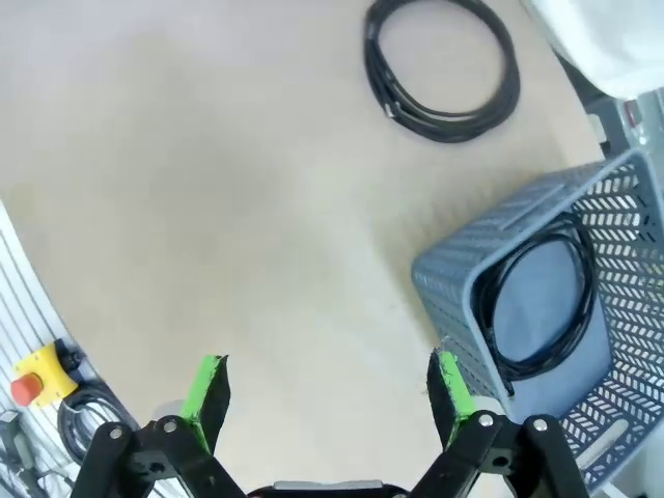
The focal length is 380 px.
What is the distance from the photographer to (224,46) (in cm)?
29.2

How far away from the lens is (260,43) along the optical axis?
296 millimetres

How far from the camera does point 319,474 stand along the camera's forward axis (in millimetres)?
348

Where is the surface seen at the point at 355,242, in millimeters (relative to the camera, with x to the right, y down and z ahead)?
(21, -13, 327)

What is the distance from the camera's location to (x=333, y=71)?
307 millimetres

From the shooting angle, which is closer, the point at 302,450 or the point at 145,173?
the point at 145,173

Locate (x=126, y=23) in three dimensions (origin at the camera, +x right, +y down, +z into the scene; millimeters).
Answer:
(-199, -227, 274)

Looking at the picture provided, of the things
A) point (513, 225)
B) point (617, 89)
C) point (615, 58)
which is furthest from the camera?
point (617, 89)

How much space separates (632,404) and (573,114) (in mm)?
348

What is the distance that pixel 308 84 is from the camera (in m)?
0.306

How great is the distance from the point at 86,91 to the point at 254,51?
0.167 m

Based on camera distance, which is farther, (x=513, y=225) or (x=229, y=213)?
(x=229, y=213)

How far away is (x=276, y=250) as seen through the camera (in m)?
0.318

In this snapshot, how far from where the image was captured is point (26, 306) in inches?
16.57

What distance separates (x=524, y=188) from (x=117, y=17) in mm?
440

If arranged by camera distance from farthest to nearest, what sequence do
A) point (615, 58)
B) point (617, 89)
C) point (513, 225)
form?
point (617, 89) > point (615, 58) > point (513, 225)

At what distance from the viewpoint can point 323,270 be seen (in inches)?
12.82

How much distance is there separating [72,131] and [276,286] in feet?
0.813

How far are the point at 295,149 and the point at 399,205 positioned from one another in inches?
4.10

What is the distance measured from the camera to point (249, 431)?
33.3 centimetres

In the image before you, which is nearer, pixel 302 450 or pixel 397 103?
pixel 397 103

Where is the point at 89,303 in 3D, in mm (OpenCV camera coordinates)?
(-226, 43, 300)

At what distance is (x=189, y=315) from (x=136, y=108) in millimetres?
194
